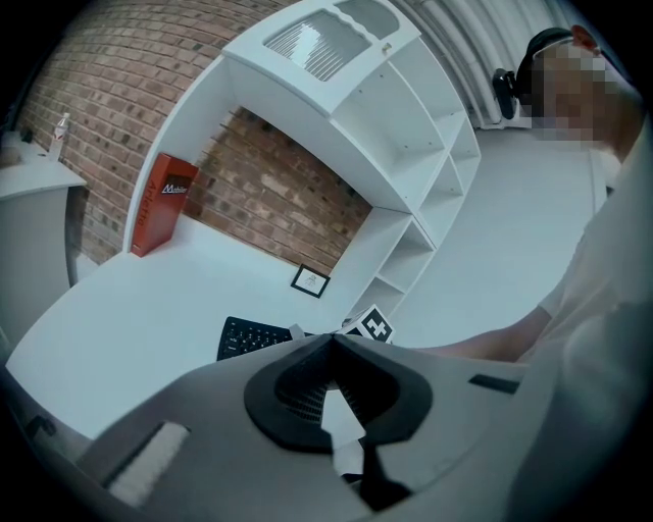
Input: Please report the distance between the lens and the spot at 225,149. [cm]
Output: 44 cm
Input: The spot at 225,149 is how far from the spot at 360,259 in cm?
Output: 69 cm
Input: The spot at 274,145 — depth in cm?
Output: 50 cm
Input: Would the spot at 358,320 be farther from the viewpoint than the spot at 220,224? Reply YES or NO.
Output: NO
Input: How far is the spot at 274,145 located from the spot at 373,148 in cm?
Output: 42 cm
